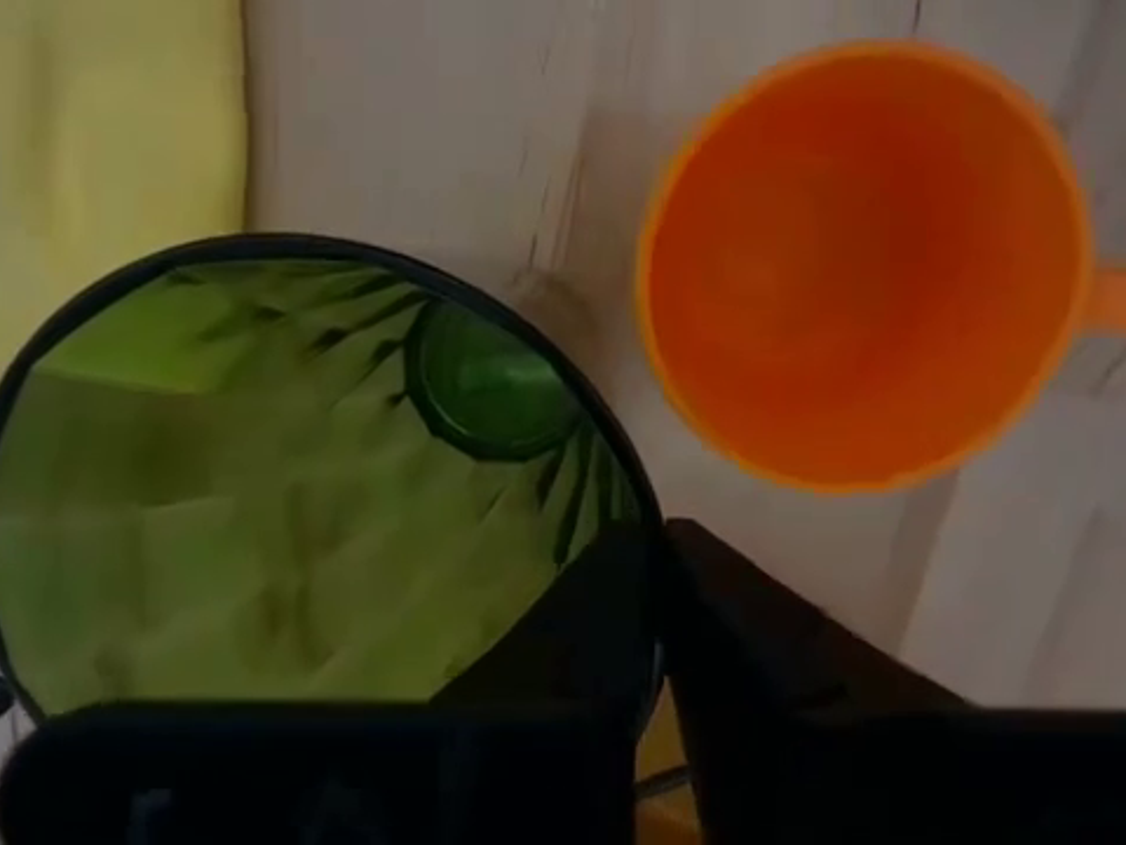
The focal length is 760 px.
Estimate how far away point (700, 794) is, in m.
0.09
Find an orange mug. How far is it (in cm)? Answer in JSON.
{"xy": [873, 289], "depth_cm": 22.8}
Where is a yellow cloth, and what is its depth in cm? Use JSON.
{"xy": [43, 113], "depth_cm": 19.9}
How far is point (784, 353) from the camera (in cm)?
23.2
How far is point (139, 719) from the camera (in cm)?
3.4
